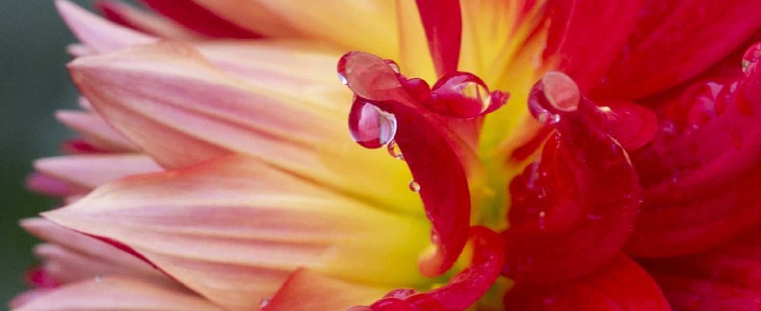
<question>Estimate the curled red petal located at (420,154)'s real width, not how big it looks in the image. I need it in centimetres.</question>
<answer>0.4</answer>
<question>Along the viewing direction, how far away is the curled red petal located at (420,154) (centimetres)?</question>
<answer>10.0</answer>
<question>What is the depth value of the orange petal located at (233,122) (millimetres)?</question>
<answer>115</answer>
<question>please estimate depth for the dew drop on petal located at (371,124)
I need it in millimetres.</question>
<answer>96</answer>
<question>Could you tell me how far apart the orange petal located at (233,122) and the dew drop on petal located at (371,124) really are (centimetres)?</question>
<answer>2.3</answer>
